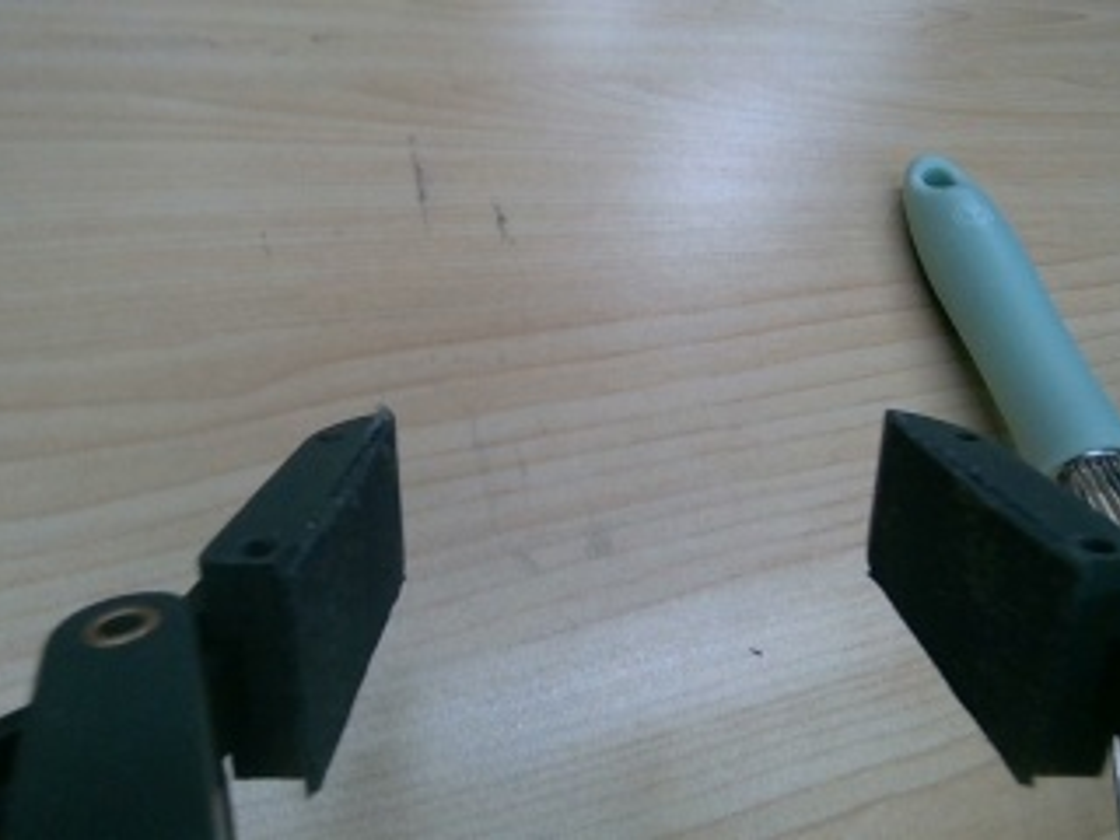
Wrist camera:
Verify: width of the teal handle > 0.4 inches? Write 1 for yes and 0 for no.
1
